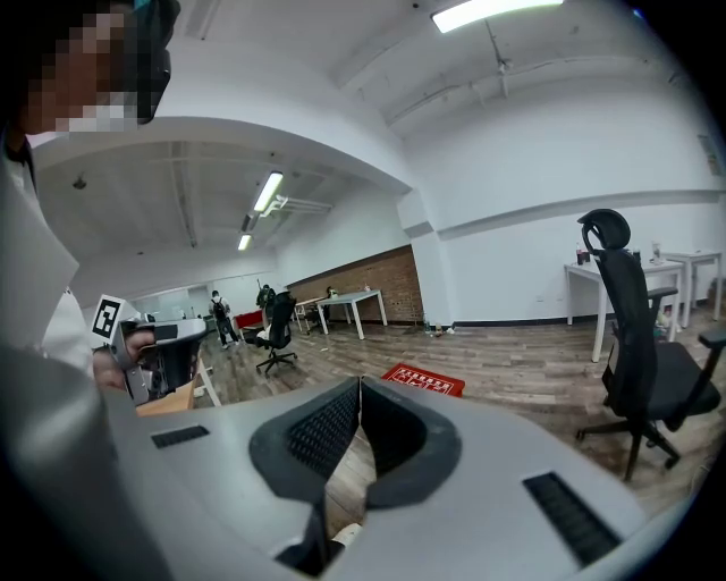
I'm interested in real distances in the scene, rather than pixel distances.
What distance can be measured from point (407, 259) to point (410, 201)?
93.8 cm

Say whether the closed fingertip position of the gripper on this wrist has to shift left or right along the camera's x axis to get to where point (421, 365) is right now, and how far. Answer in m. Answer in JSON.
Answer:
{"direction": "right", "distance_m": 0.636}

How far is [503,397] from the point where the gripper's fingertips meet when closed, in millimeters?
1481

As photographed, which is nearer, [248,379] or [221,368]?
[248,379]

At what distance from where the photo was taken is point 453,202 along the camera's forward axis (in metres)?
1.99

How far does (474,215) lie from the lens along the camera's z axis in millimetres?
1856

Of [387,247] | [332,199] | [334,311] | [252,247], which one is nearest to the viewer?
[387,247]

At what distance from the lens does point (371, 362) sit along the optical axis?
200.2cm

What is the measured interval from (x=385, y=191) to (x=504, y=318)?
270.9 centimetres

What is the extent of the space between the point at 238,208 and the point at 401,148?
144.61 inches

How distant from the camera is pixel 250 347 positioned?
137.98 inches

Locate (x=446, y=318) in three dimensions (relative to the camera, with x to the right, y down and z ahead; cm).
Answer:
(123.7, 35.6, 234.4)

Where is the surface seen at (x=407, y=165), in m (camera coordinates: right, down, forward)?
(0.679, -1.904, 2.134)

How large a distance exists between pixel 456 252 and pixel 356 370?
2.08 m

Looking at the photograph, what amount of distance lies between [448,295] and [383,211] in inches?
69.01

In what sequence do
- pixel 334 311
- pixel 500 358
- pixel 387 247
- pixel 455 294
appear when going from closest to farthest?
pixel 500 358, pixel 455 294, pixel 387 247, pixel 334 311

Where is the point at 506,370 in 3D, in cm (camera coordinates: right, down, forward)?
(127.2, 67.3, 116.6)

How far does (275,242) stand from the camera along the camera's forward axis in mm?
5695

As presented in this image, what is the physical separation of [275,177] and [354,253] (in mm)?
1982

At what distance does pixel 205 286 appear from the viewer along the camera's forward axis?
493.2 cm

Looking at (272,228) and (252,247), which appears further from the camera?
(252,247)

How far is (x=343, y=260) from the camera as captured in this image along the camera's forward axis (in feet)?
12.16

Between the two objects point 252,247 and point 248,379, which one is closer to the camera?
point 248,379

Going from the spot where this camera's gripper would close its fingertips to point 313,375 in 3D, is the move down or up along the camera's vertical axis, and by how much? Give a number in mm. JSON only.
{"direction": "down", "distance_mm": 940}

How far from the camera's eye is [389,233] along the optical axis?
9.222ft

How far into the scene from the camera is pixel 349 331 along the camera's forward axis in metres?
3.44

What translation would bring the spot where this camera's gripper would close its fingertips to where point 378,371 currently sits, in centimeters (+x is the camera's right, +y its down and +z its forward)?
(18.7, 79.6, 166.5)
